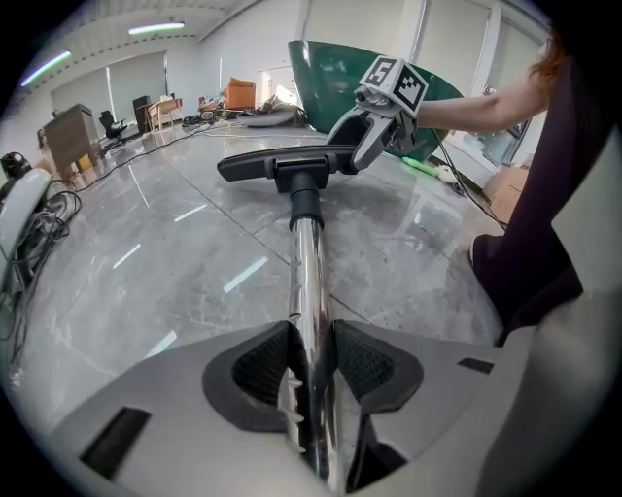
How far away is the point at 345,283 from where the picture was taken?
0.150m

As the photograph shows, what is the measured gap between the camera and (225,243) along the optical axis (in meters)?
0.161

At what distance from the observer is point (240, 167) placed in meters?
0.198

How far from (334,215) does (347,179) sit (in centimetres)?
17.2

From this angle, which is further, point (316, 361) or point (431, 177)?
point (431, 177)

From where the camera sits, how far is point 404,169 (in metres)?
0.576

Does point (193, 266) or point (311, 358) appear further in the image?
point (193, 266)

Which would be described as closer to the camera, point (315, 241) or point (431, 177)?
point (315, 241)

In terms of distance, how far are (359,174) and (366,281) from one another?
0.341 meters

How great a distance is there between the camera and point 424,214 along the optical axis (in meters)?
0.297

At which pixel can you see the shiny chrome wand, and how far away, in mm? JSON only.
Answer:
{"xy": [309, 261], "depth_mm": 119}

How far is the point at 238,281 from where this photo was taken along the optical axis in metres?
0.135

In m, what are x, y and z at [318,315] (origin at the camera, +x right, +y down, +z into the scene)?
(0.006, 0.047, 0.101)

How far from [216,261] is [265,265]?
0.183ft

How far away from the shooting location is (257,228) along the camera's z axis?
7.22 inches

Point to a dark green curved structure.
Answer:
(334, 69)

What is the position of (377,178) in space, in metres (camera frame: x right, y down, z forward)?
(0.198, -0.218, 0.387)

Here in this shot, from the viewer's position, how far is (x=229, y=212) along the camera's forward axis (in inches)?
7.78

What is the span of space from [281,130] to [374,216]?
879 millimetres
